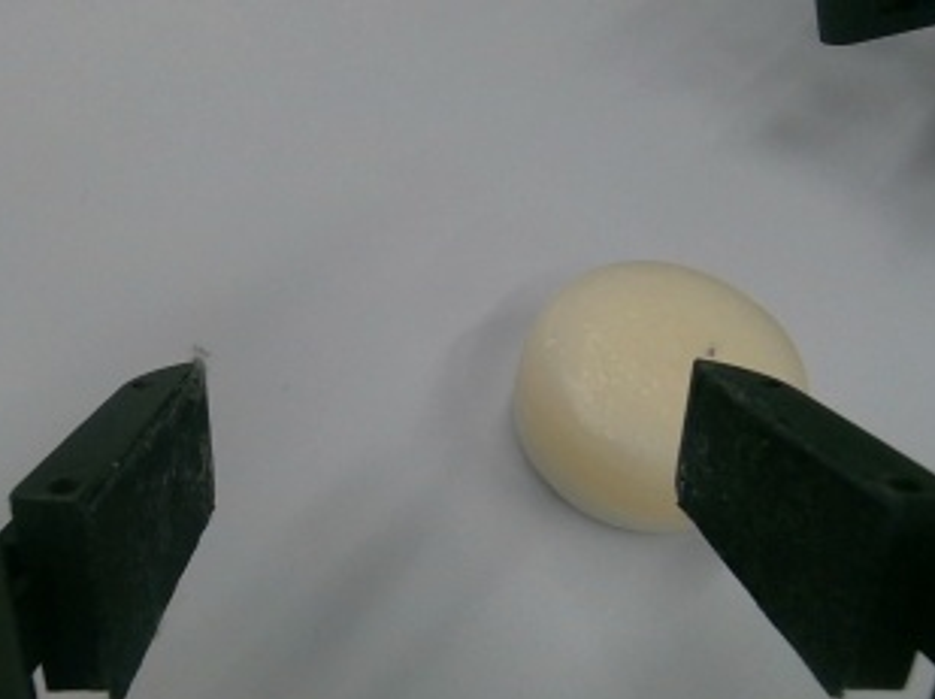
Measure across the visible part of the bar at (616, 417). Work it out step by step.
Real size ≈ 6.8 cm
Edges: (553, 490), (731, 284)
Apparent size = √((731 − 553)² + (490 − 284)²) = 272 px
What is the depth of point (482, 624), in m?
0.149
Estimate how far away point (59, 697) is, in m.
0.129
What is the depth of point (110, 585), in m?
0.068
